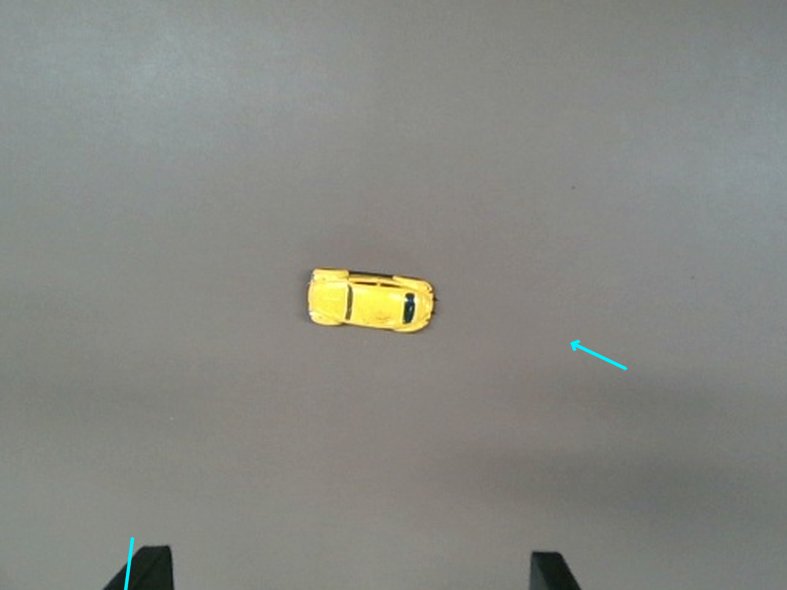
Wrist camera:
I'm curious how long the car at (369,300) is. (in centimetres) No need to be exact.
It measures roughly 11 centimeters.
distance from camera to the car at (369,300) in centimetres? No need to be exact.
About 50 centimeters.
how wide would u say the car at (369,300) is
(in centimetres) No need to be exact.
Maybe 4 centimeters.
